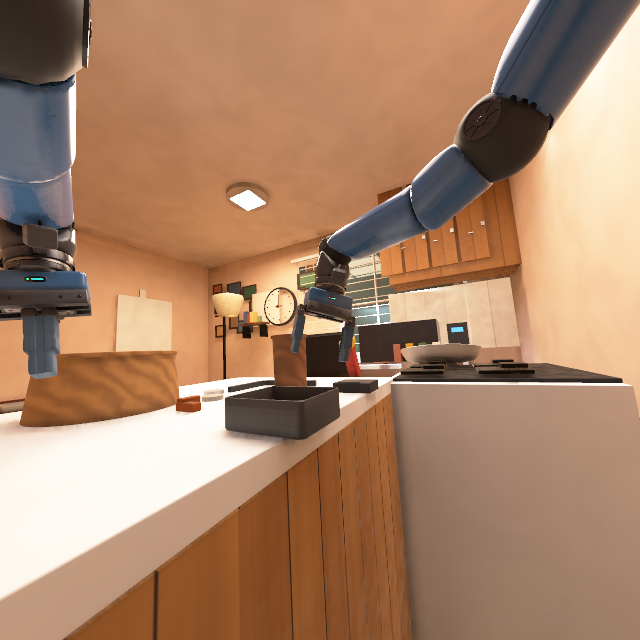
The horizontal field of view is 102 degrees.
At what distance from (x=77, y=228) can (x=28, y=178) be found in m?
4.19

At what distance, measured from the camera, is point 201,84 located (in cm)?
158.1

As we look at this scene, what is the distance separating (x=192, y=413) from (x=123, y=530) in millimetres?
363

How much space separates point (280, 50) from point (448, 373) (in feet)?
6.25

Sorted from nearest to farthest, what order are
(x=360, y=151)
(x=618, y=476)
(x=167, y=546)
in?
(x=167, y=546) → (x=618, y=476) → (x=360, y=151)

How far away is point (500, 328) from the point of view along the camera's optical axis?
221.4cm

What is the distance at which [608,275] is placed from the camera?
1.03 m

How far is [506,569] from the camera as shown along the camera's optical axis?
671 mm

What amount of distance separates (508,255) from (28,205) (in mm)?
2793

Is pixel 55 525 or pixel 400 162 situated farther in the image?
pixel 400 162

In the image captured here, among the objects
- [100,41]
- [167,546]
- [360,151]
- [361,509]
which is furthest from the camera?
[360,151]

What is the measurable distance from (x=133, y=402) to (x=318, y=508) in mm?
417

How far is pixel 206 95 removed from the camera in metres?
1.65

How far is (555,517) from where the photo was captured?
0.64 metres

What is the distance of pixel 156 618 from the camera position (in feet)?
0.58

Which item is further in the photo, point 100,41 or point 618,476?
point 100,41

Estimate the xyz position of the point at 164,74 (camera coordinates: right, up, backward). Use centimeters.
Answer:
(-92.4, 145.9, -151.5)

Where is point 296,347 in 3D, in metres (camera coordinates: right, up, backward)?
(-0.045, -0.053, -0.487)

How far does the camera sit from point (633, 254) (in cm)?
88.0

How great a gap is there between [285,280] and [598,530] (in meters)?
3.77

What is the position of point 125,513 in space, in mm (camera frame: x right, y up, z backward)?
(-140, -139, -183)

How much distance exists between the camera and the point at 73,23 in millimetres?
151

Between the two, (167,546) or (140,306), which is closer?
(167,546)
